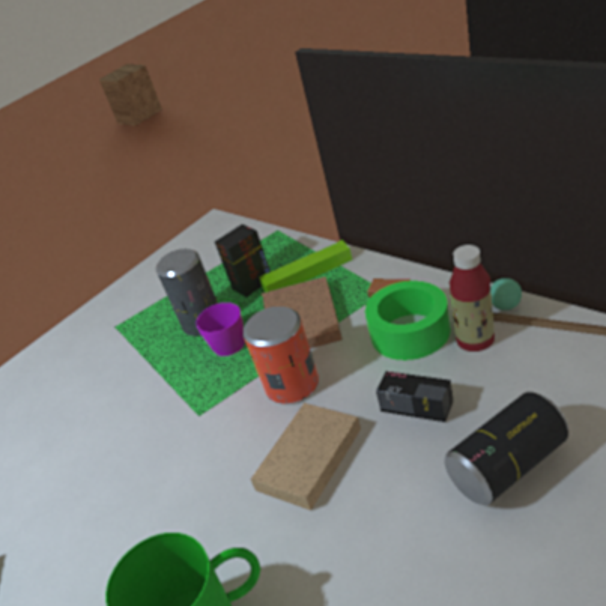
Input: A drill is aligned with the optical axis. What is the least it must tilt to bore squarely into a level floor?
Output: 54 deg
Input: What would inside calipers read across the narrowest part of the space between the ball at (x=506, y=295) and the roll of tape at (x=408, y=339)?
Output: 58 mm
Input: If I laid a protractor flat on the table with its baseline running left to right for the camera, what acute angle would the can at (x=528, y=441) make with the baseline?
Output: 35 deg
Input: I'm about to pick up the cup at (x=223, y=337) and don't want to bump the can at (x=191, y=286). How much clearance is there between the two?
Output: 13 mm
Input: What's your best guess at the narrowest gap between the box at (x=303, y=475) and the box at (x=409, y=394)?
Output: 34 mm
